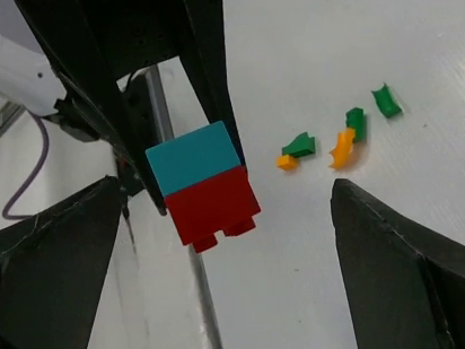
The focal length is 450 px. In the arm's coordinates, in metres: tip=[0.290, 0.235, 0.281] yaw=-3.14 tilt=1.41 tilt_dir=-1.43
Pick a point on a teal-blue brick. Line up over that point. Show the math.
Teal-blue brick: at (200, 155)
Going straight down, the gripper lands at: (455, 285)
Error right in the picture ≈ -0.015 m
Error up in the picture ≈ 0.016 m
Picture right, in the arm's axes = (cos(yaw), sin(yaw)) = (cos(-3.14), sin(-3.14)) = (-1.000, -0.002)
Picture up, in the arm's axes = (-sin(yaw), cos(yaw)) = (0.002, -1.000)
Move = error right × picture right + error up × picture up = -0.015 × (-1.000, -0.002) + 0.016 × (0.002, -1.000) = (0.015, -0.016) m
Target = tip + move = (0.290, 0.235) + (0.015, -0.016) = (0.305, 0.219) m
Distance to move = √(0.015² + (-0.016)²) = 0.022 m
Lined up already (within 0.02 m)? 0.022 ≥ 0.02, so no
